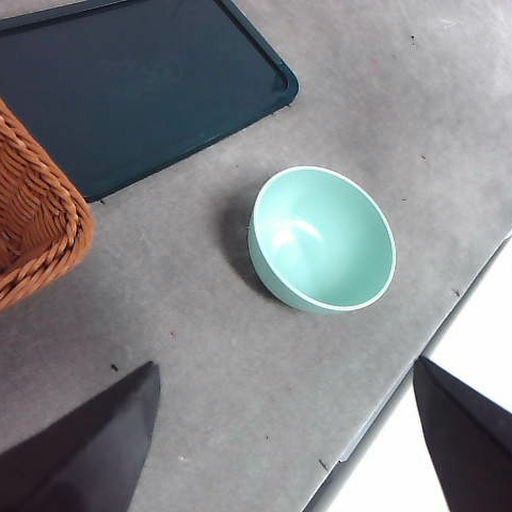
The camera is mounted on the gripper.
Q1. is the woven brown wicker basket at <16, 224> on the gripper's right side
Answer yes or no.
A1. No.

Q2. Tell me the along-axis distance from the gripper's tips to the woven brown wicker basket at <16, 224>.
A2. Something like 7.3 in.

